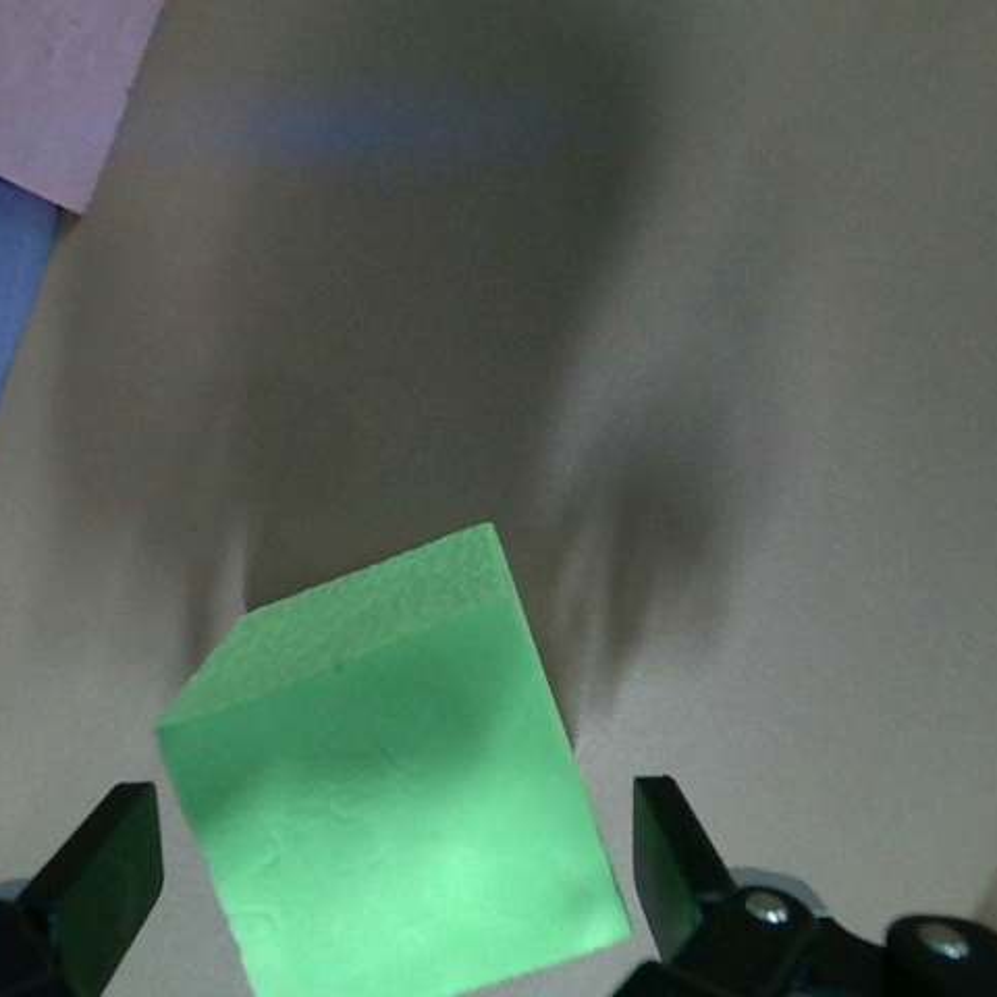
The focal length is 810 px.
Q1. Would nudging the camera rightward bring the pink block @ 11,84 closer to the middle of the view?
A1. no

Q2. With col = 1 - int(2 * x / width), which index would the pink block @ 11,84 get, column 1 or column 0?
A2. column 1

Q3. A curtain is lowered over the photo from its top edge. Which of the small matte green foam cube @ 370,763 or the pink block @ 11,84 gets covered first?
A3. the pink block

